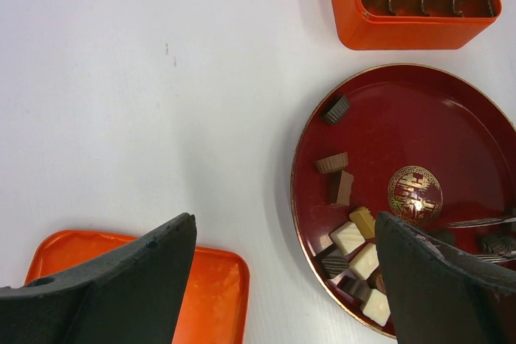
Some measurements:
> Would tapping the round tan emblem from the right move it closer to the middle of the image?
yes
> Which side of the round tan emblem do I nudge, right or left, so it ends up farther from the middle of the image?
left
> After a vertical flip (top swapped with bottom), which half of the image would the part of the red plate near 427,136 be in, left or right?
right
